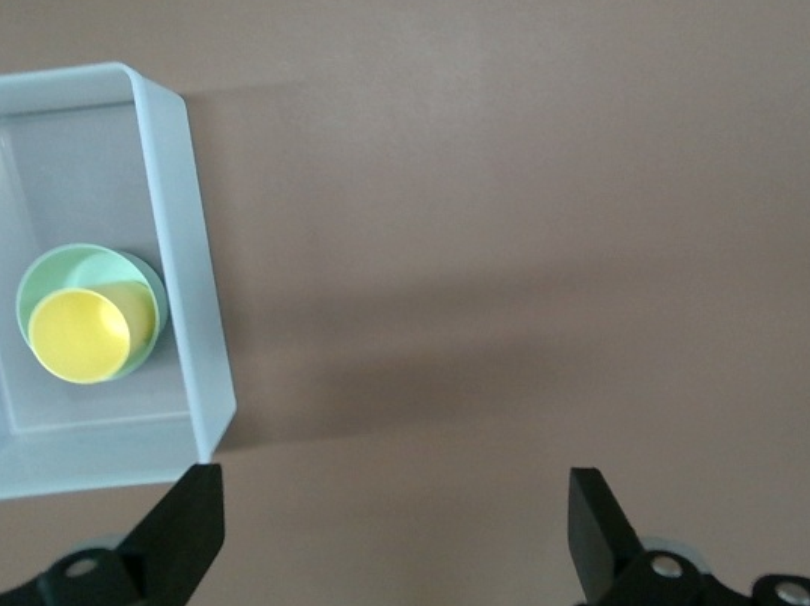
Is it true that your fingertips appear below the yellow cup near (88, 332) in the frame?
Yes.
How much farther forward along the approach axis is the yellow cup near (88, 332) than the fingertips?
The yellow cup near (88, 332) is 302 millimeters ahead.
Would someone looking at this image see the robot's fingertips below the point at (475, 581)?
No.
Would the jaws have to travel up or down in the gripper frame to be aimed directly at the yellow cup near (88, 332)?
Go down.
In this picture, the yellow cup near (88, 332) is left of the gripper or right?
I'd say left.
